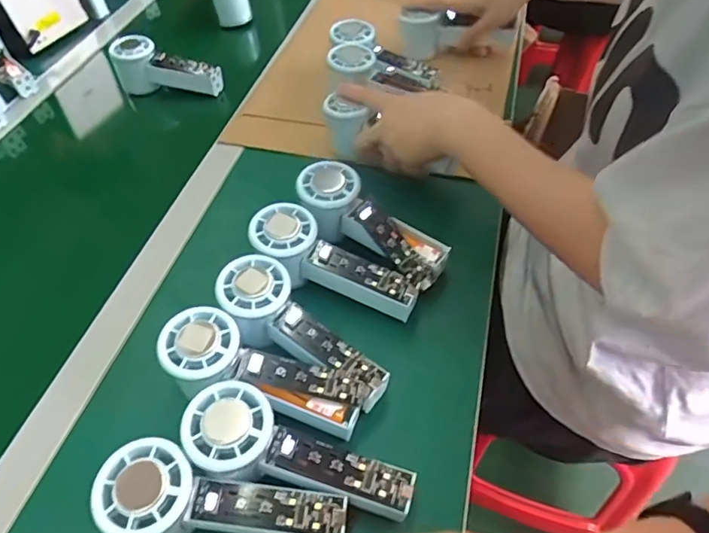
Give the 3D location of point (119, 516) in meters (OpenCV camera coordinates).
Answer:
(-0.138, 0.147, 0.289)

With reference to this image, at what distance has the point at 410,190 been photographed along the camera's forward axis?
1.710ft

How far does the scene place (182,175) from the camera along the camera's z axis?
760 millimetres

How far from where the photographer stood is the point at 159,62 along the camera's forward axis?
0.645 meters

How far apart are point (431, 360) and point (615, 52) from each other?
0.302 metres

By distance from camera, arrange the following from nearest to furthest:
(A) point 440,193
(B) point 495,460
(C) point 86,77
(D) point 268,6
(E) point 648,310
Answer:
(E) point 648,310
(A) point 440,193
(C) point 86,77
(B) point 495,460
(D) point 268,6

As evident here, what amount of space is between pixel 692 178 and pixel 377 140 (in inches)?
10.73

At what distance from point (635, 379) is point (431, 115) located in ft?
1.008

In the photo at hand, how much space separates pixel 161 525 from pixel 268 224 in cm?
23.2

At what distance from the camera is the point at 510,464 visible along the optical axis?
1005mm

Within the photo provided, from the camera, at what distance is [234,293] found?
380 mm

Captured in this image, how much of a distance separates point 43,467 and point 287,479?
0.260 meters

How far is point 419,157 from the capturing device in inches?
18.19

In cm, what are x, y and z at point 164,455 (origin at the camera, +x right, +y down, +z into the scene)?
(-11.9, 11.8, 30.9)

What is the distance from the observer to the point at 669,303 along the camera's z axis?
323 mm

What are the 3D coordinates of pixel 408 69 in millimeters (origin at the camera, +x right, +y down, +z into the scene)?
(64, -234, 598)

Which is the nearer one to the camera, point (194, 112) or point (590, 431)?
point (590, 431)

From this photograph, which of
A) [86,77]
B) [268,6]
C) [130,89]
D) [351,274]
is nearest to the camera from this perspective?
[351,274]

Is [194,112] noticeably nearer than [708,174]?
No

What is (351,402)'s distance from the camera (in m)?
0.352

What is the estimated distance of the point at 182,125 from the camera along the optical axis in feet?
2.312

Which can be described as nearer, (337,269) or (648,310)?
(648,310)

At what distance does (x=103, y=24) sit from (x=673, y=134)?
2.799 feet
